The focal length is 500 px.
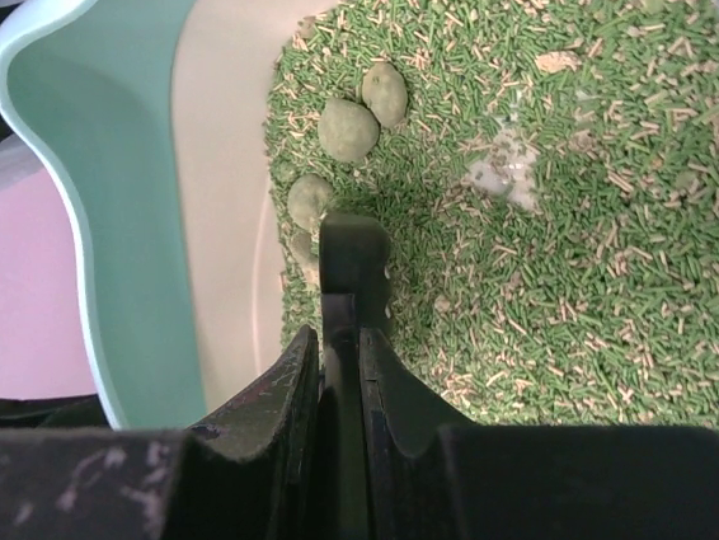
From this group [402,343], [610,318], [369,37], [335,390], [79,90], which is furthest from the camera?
[402,343]

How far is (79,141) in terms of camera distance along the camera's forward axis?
0.741ft

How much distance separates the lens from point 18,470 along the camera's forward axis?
0.03 metres

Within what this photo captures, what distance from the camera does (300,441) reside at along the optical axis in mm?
80

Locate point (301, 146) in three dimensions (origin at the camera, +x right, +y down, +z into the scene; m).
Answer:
(-0.035, -0.074, 0.300)

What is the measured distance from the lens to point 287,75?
0.940ft

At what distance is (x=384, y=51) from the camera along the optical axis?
254mm

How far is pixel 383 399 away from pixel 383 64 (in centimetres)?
21.0

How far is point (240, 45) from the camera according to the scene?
269 millimetres

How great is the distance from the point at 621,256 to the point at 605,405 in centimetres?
6.4

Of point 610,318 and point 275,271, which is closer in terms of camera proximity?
point 610,318

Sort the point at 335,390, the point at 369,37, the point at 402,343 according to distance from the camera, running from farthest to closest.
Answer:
the point at 402,343
the point at 369,37
the point at 335,390

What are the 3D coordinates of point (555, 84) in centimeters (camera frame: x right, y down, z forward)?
(8.2, -7.7, 20.6)

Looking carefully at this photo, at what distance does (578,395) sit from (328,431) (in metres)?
0.14

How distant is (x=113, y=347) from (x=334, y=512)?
0.661ft

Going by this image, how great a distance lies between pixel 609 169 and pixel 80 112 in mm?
231

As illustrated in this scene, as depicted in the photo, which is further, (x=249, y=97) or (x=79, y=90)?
(x=249, y=97)

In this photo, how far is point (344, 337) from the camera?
14.9 cm

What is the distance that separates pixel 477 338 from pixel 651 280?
0.266ft

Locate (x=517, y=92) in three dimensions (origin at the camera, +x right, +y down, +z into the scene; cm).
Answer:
(7.0, -7.9, 21.9)

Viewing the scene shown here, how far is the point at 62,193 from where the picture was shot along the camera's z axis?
225 mm

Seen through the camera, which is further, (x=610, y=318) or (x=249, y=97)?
(x=249, y=97)

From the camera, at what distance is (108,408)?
25.4cm
